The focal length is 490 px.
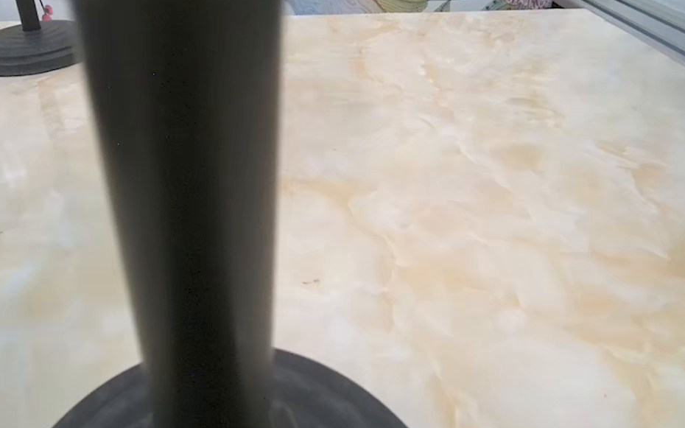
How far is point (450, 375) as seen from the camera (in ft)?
0.58

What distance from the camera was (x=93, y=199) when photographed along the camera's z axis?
0.766 ft

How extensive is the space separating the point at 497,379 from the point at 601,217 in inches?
4.33

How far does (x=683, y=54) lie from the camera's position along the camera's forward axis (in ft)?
1.44

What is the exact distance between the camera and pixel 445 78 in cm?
38.4

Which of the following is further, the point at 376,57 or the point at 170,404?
the point at 376,57

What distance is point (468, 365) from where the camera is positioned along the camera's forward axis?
0.18m

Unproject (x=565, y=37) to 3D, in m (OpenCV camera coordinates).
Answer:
(0.181, -0.142, 0.465)

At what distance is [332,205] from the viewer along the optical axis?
247 mm

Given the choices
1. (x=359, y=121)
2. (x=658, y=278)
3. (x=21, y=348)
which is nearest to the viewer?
(x=21, y=348)

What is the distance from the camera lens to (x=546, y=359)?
7.35 inches

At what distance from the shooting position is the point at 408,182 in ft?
0.88

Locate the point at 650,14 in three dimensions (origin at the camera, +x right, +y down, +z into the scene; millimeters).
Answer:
(269, -174, 515)

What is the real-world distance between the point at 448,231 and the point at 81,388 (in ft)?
0.53

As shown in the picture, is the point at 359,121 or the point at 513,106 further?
the point at 513,106

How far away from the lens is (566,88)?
0.38m

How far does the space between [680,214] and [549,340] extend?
11.1 centimetres

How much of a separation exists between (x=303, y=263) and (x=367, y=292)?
0.093 ft

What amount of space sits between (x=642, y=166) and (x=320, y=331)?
200 millimetres

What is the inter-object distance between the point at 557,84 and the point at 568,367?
0.804 feet

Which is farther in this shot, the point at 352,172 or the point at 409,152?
the point at 409,152

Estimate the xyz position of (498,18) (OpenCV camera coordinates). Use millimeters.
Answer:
(142, -177, 508)

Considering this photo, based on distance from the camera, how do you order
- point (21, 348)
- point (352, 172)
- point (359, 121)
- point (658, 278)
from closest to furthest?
point (21, 348) → point (658, 278) → point (352, 172) → point (359, 121)
